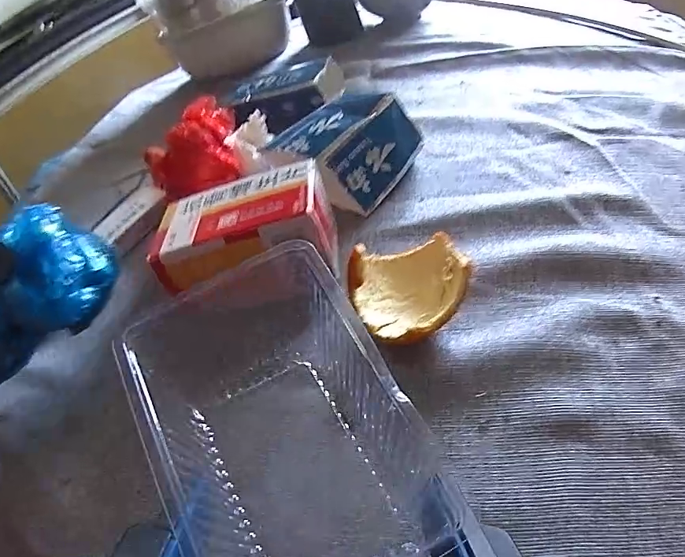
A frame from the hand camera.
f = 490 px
Seen from the camera, point 304,549 lies at a depth of 0.106 m.
Comparing how far point 633,105 and point 516,421 are from the camera, the farther is point 633,105.
The 3D distance between point 304,549 and point 179,158 comes to 0.235 m.
